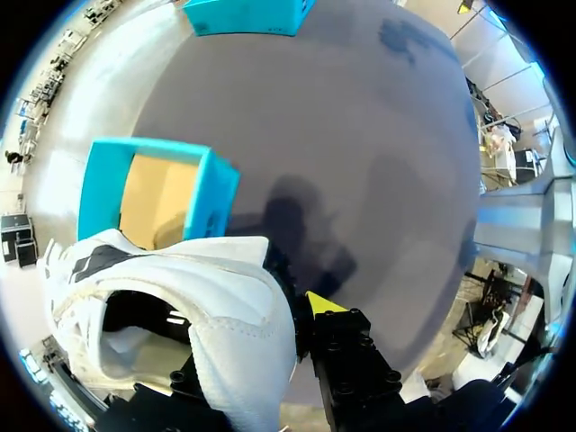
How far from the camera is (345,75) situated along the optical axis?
0.328 meters

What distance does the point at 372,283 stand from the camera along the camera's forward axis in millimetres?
351

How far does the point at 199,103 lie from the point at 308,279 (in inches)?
17.25

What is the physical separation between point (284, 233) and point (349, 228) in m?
0.122

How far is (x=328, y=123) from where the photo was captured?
33.5cm

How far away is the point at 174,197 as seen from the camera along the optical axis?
33.5 centimetres

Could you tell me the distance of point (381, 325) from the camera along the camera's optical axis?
356mm

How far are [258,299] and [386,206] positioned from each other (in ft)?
1.140

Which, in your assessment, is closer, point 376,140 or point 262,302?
point 262,302

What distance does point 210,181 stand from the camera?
0.727ft

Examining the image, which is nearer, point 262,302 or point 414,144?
point 262,302

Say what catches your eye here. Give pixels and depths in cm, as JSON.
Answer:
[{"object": "white shoe", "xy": [226, 307], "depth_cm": 6.3}]

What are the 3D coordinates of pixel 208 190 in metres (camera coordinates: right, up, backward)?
(-0.098, 0.038, -0.224)

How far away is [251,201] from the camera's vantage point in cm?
34.2

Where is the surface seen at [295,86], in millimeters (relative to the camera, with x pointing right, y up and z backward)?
(19, 282, -330)

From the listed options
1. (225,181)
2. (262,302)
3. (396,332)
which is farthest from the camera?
(396,332)

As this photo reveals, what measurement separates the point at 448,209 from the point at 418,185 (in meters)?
0.119

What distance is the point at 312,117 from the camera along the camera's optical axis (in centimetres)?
33.4
